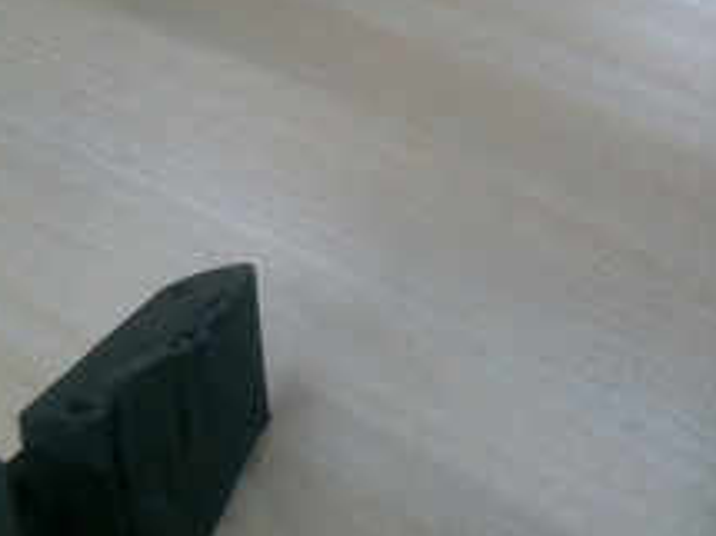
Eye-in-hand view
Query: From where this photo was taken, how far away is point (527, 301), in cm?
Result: 11.1
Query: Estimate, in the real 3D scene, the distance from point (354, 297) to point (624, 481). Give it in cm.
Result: 4.9
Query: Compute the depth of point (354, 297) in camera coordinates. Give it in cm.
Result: 11.6
